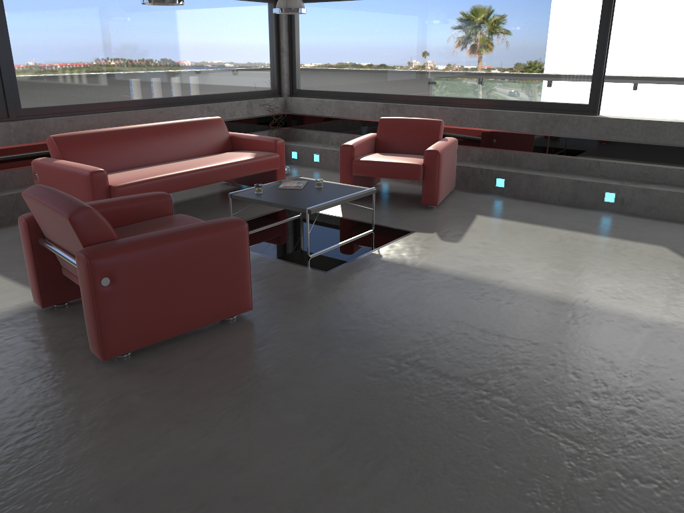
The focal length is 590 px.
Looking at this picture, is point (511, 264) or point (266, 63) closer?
point (511, 264)

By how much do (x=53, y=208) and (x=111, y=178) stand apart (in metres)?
2.46

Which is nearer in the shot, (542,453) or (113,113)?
(542,453)

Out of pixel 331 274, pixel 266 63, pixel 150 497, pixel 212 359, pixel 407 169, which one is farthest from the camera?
pixel 266 63

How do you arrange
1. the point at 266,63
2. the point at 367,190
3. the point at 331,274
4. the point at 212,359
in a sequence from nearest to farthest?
the point at 212,359 < the point at 331,274 < the point at 367,190 < the point at 266,63

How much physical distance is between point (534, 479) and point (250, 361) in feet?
5.40

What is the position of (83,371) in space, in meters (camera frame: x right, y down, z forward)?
(-1.43, 0.64, 3.28)

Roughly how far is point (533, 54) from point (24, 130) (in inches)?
230

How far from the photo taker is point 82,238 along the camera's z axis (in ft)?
10.6

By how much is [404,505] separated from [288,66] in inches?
319

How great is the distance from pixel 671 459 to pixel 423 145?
16.8 feet

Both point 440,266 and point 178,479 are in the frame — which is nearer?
point 178,479

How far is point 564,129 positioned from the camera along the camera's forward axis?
7.00m

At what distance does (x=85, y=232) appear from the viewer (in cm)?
323

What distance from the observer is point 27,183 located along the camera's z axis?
6.41m

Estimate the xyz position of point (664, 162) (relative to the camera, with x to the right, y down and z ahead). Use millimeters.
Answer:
(3519, -1025, 6468)

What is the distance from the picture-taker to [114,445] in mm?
2668

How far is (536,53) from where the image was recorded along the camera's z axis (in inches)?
281

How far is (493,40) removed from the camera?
740 cm

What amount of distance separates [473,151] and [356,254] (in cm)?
333

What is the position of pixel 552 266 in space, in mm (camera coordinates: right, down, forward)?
(1739, 80, 4887)

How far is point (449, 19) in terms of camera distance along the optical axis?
7.67m

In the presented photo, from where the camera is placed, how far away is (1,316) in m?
3.95
